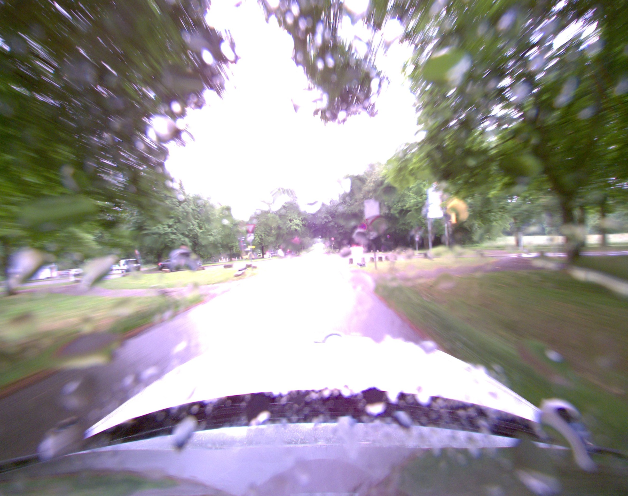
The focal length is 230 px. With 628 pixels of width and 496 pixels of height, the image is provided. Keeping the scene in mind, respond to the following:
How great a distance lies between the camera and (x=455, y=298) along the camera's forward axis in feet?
23.8

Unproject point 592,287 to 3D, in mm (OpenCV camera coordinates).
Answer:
(7631, 1127, 6549)

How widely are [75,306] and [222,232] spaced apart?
38093mm

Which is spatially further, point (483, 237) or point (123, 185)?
point (483, 237)

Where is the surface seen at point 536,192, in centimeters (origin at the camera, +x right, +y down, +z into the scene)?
(1455, -356, 1565)

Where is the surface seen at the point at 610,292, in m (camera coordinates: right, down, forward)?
(7.50, 1.16, 6.05)

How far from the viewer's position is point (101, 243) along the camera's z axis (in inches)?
264

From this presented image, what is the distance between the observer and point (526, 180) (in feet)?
44.7

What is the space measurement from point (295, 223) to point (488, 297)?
149 feet

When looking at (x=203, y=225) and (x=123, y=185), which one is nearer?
(x=123, y=185)

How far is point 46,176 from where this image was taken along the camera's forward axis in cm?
713

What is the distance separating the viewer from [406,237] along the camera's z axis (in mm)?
64802

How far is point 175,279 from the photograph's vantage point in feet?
59.0

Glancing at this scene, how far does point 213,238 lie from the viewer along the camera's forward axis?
137 feet

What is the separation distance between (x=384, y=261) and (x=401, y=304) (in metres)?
14.4

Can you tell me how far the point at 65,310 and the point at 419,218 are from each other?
1513 inches

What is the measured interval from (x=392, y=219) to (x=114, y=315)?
47644 millimetres

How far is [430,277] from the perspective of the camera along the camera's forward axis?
10.3 meters

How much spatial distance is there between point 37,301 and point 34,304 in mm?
1653

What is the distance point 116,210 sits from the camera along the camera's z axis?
7348 mm

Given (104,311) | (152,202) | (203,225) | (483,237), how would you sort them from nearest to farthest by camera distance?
(152,202) < (104,311) < (203,225) < (483,237)

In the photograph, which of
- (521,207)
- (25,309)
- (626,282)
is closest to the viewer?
(626,282)

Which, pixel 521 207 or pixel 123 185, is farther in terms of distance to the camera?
pixel 521 207
